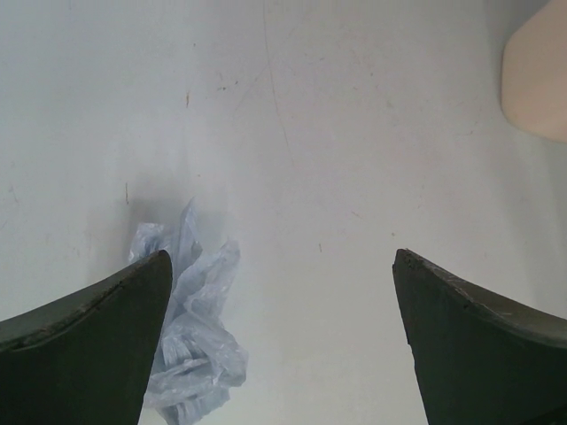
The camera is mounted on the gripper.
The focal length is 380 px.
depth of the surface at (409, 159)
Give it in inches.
Approx. 21.1 inches

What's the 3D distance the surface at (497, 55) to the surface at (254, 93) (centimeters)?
Approx. 41.5 centimeters

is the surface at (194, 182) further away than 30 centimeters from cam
Yes

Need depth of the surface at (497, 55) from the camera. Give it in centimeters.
Approx. 61.5 centimeters

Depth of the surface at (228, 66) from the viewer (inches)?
Approx. 19.8 inches

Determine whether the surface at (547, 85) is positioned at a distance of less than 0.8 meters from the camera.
Yes

